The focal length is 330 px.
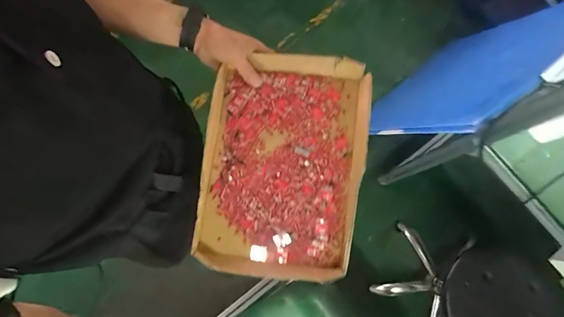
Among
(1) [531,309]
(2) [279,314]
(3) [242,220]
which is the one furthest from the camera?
(1) [531,309]

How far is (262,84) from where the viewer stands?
543 millimetres

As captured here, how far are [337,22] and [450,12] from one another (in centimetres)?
58.0

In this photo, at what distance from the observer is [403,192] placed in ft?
5.267

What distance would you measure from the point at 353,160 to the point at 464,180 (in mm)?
1168

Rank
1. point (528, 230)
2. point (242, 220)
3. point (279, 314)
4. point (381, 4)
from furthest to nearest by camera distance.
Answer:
point (381, 4) → point (528, 230) → point (279, 314) → point (242, 220)

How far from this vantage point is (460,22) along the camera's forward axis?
1.639 m

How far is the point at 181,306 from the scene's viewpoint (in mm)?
964

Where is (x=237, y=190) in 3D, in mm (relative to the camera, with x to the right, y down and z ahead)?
(-70, 49, 516)

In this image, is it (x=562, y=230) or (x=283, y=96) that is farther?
(x=562, y=230)

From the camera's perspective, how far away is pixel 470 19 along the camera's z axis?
5.312 feet

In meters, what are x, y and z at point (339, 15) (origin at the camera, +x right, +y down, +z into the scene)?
(0.327, -0.810, 1.870)

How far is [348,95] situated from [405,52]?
1463 mm

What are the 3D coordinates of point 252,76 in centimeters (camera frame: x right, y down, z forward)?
(-4.7, -13.2, 53.1)

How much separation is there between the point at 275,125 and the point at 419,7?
1537 millimetres

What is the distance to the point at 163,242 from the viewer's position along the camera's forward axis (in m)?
0.500

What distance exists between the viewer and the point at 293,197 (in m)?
0.509

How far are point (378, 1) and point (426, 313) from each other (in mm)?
1520

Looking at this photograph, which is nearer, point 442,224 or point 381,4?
point 442,224

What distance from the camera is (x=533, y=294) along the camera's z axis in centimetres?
88.8

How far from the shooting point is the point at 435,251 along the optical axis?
1449 mm

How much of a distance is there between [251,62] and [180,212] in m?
0.271

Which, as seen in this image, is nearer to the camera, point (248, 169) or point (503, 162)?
point (248, 169)
